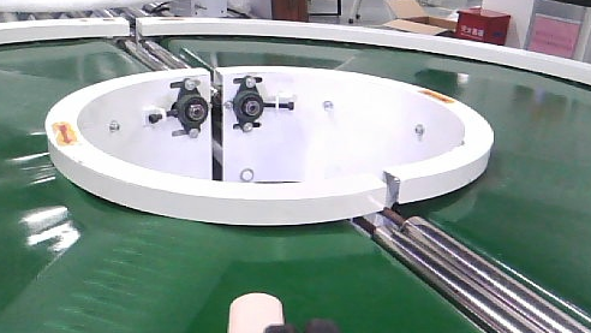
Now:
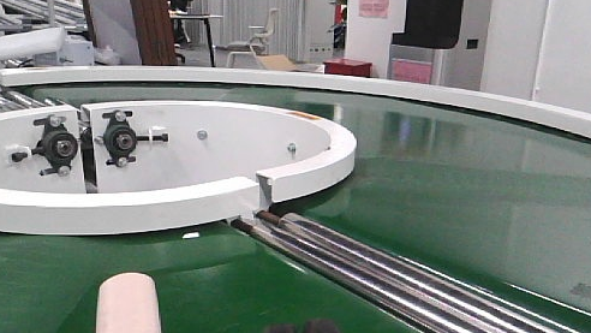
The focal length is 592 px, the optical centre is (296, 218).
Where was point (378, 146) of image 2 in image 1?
[515, 136]
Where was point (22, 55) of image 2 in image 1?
[160, 0]
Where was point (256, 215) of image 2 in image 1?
[379, 213]
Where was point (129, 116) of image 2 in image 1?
[258, 82]
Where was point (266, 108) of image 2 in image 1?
[397, 84]
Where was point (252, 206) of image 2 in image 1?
[376, 204]
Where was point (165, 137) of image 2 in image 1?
[290, 105]
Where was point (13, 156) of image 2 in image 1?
[150, 118]
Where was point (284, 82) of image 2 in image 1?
[416, 45]
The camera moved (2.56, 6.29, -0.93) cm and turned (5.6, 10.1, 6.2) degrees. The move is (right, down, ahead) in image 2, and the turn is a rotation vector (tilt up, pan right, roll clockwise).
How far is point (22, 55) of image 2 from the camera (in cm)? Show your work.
Match in image 1: (160, 0)
Lens distortion: small
With the camera's turn undone = (160, 0) rotated by (-5.6, -10.1, -6.2) degrees = (29, 74)
Parallax in y = 74 − 55 = 19 px
Pixels from centre = 74 − 218 = -144 px
Depth = (focal length × move down − pixels from centre × move ahead) / parallax = (592 × 6.29 − (-144) × (-0.93)) / 19 = (3723.68 − 133.92) / 19 = 3589.76 / 19 = 188.9 cm
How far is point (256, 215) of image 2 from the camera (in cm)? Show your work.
Match in image 1: (379, 213)
Lens distortion: small
With the camera's turn undone = (379, 213) rotated by (-5.6, -10.1, -6.2) degrees = (276, 268)
Parallax in y = 268 − 215 = 53 px
Pixels from centre = 268 − 218 = 50 px
Depth = (focal length × move down − pixels from centre × move ahead) / parallax = (592 × 6.29 − 50 × (-0.93)) / 53 = (3723.68 − (-46.5)) / 53 = 3770.18 / 53 = 71.1 cm
